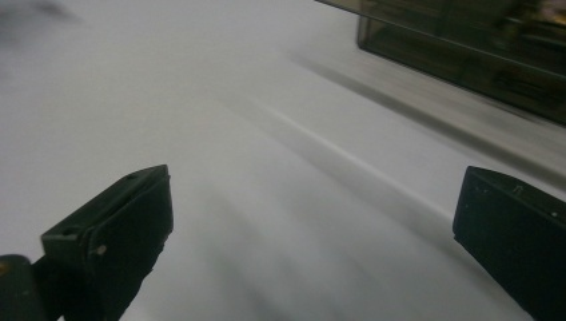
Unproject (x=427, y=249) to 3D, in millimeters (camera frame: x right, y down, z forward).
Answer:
(66, 41, 131)

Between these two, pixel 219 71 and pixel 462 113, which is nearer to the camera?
pixel 462 113

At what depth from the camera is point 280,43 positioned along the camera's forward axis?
25.1 cm

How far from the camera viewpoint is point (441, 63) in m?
0.197

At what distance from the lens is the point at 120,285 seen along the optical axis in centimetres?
6.3

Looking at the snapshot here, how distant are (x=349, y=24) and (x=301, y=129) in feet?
0.454

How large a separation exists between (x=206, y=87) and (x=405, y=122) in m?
0.143

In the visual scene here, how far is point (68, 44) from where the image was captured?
276 millimetres

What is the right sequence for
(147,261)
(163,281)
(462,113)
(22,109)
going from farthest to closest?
(22,109) → (462,113) → (163,281) → (147,261)

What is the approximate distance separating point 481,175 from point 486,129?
123 mm

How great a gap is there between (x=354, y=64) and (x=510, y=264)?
18.4 centimetres

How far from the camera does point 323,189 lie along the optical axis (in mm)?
156

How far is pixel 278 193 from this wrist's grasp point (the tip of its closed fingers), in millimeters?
47

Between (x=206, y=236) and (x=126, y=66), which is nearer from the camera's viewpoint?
(x=206, y=236)

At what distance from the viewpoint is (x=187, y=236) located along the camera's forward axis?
0.145 m

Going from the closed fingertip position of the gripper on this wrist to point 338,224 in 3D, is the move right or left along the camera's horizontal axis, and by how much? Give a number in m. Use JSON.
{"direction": "right", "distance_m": 0.019}

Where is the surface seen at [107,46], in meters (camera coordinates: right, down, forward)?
(-0.164, -0.107, 0.270)

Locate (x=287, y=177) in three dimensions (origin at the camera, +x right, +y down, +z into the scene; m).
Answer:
(0.003, 0.009, 0.163)

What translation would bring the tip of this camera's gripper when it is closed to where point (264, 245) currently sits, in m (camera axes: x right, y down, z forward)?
(-0.017, 0.034, 0.026)

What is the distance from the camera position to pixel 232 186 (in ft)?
0.529

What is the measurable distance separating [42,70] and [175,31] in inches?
4.70

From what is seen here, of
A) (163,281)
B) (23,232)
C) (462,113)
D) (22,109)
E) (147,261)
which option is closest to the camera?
(147,261)

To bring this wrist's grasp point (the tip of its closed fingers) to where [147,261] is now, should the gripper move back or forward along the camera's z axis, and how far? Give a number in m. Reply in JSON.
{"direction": "back", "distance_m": 0.039}

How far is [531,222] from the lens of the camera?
0.063 meters

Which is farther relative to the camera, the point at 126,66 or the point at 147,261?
the point at 126,66

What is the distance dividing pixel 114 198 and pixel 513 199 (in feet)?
0.303

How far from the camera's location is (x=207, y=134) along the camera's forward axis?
0.618ft
